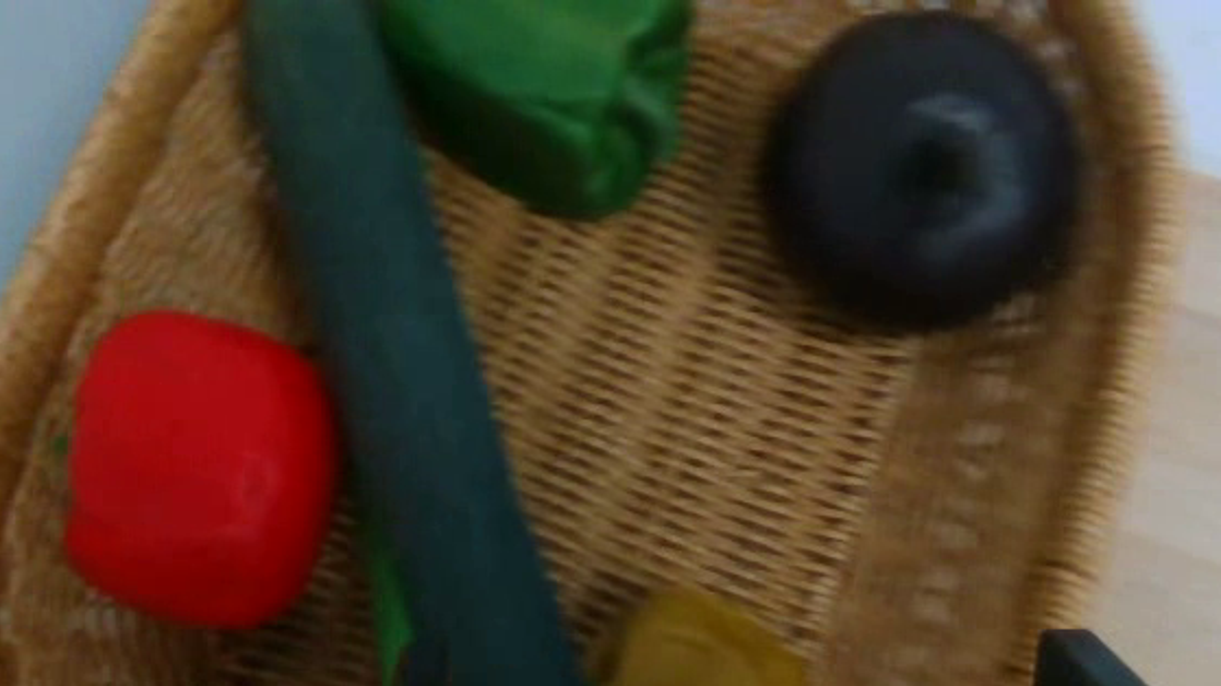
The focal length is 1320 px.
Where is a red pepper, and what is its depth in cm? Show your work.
Pixel: (193, 470)
Edges: (189, 626), (216, 319)
Apparent span = sqrt((216 - 189)^2 + (626 - 319)^2) = 308 px
Real span: about 7.6 cm
Depth = focal length * real span / apparent span = 1320 * 7.6 / 308 = 32.6 cm
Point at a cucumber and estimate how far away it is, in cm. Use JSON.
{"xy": [381, 326], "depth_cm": 31.2}
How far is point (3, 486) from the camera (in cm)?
32.5
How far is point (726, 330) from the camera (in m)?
0.38
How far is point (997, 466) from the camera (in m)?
0.34
